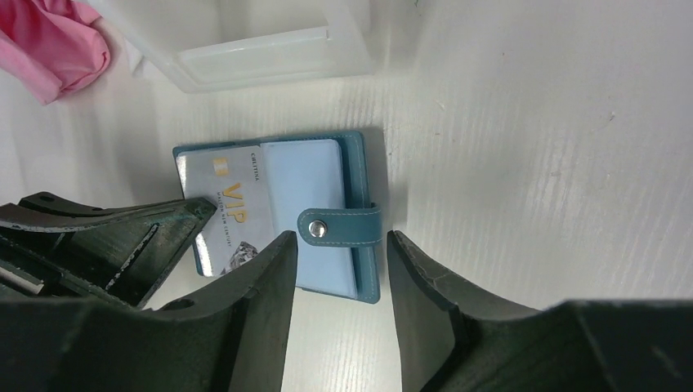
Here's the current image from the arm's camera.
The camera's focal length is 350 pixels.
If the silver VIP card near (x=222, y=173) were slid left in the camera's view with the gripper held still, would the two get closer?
no
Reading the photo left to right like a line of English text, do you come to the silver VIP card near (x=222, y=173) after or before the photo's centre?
before
